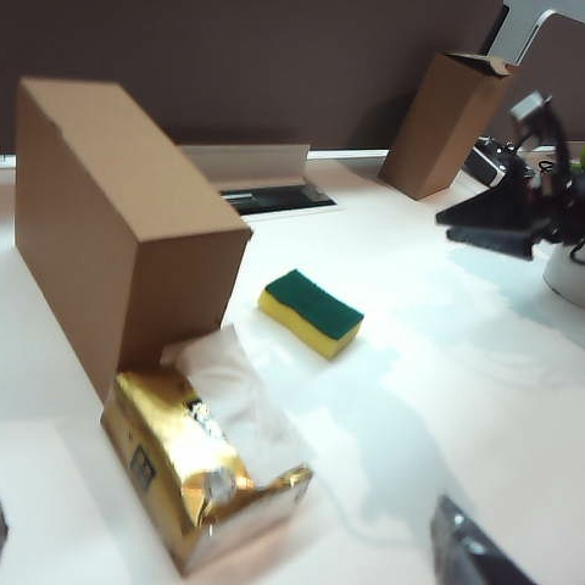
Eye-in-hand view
Seen from the wrist camera, the tissue pack at <206, 506> is offset from the fingertips by 33 mm left.
To bring the tool in line with the cardboard box at <131, 244>, nudge it left.
The cardboard box at <131, 244> appears at a camera distance of 356 mm.
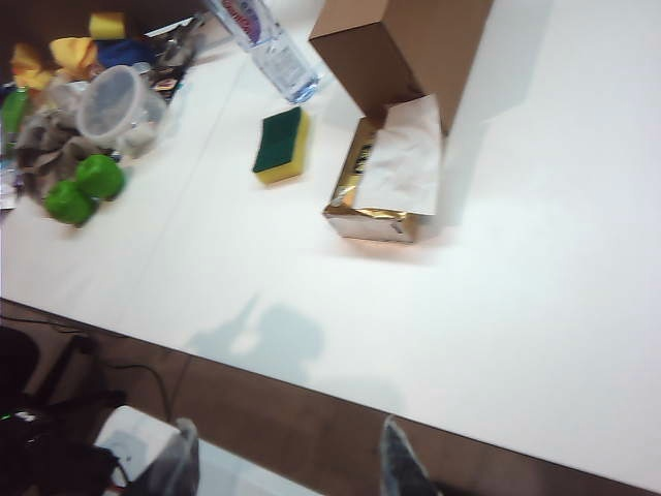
Seen from the wrist camera, the box at <390, 51> is offset from the fingertips by 53 mm right.
The box at <390, 51> appears at a camera distance of 459 mm.
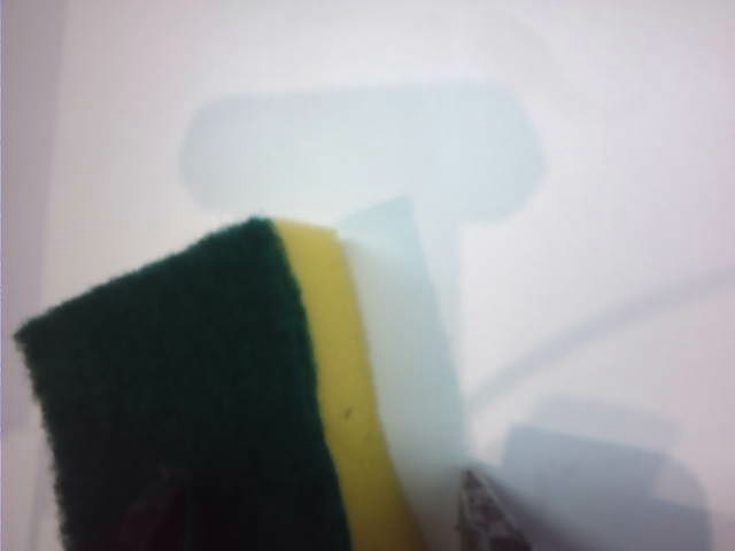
Seen from the wrist camera, the sponge is offset from the fingertips by 22 mm left.
The sponge appears at a camera distance of 93 mm.
